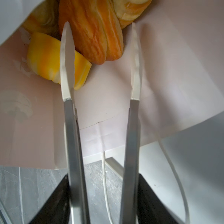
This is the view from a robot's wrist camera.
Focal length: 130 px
Q: From the wrist camera's point of view, how high or low is the orange-brown twisted roll located at (x=95, y=32) relative to the gripper's aim?
A: up: 94 mm
Q: How far should the end effector advance along its axis to be level with the orange-brown twisted roll located at (x=95, y=32)?
A: 92 mm
